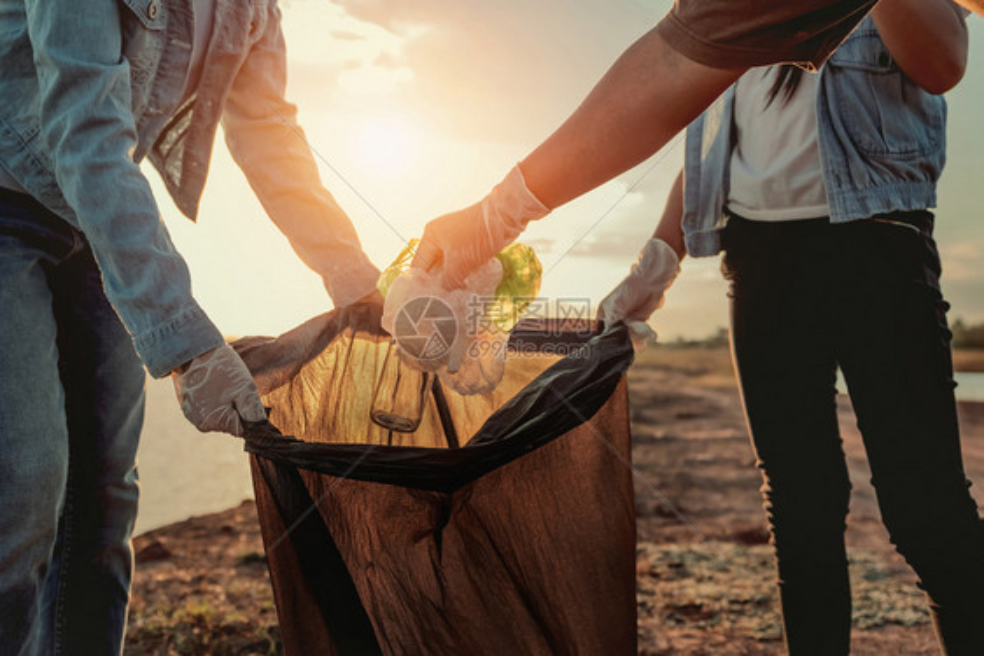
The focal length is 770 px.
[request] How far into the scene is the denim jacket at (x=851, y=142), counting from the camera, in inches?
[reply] around 45.8 in
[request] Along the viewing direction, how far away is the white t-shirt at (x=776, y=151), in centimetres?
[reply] around 125.5 cm
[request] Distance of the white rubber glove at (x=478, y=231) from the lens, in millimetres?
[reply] around 1020 mm
